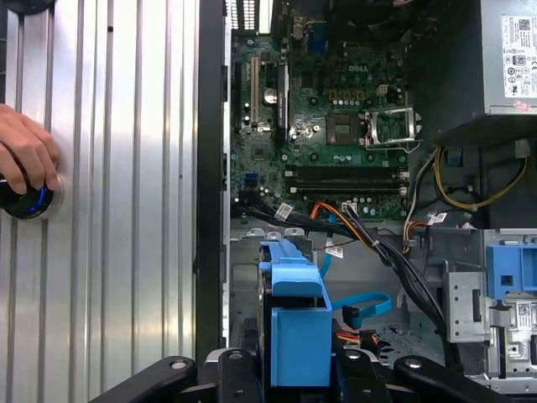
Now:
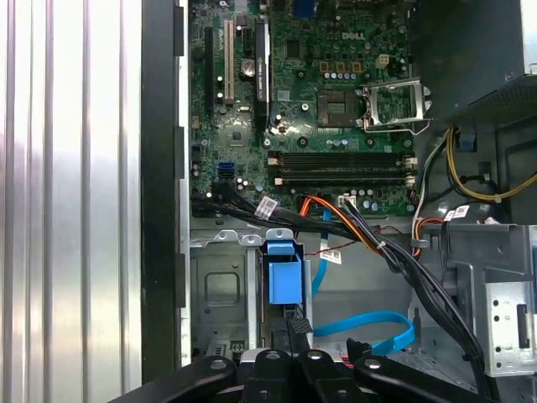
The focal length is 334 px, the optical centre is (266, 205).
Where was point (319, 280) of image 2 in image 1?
[324, 270]
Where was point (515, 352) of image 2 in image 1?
[470, 324]
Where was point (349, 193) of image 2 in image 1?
[351, 200]
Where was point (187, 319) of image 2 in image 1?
[227, 291]
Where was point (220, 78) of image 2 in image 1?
[247, 104]
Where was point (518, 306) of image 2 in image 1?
[474, 290]
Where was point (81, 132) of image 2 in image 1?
[133, 146]
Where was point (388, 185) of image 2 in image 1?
[384, 194]
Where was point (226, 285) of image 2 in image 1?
[249, 274]
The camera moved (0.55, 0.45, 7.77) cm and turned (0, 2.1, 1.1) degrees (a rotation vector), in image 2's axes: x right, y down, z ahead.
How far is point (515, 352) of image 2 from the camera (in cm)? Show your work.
Same point in image 1: (470, 324)
Lens distortion: small
With the camera's turn undone = (470, 324) rotated by (0, -2.1, -1.1) degrees = (456, 318)
Shift in x = 456 − 515 = -59 px
Pixels from centre = 456 − 266 = 190 px
Depth = (focal length × move right − pixels from centre × move ahead) / shift = (334 × 0.55 − 190 × 7.77) / (-59) = (183.7 − 1476.3) / (-59) = -1292.6 / (-59) = 21.9 cm
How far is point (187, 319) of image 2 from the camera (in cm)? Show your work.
Same point in image 1: (227, 291)
Lens distortion: small
With the camera's turn undone = (227, 291) rotated by (0, -2.1, -1.1) degrees = (216, 292)
Shift in x = 216 − 187 = 29 px
Pixels from centre = 216 − 266 = -50 px
Depth = (focal length × move right − pixels from centre × move ahead) / shift = (334 × 0.55 − (-50) × 7.77) / 29 = (183.7 − (-388.5)) / 29 = 572.2 / 29 = 19.7 cm
